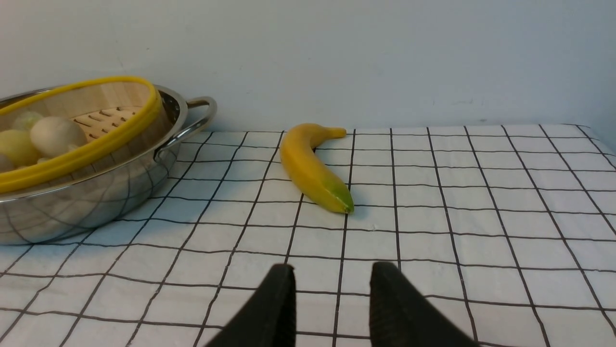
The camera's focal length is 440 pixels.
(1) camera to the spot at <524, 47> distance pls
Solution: About 52.2 centimetres.
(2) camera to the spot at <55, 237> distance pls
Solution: About 40.9 centimetres.
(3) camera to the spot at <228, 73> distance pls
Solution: About 55.8 centimetres.
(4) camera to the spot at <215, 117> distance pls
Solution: About 59.5 centimetres.
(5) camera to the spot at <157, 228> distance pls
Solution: About 42.6 centimetres.
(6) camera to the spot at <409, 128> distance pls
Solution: About 59.0 centimetres.
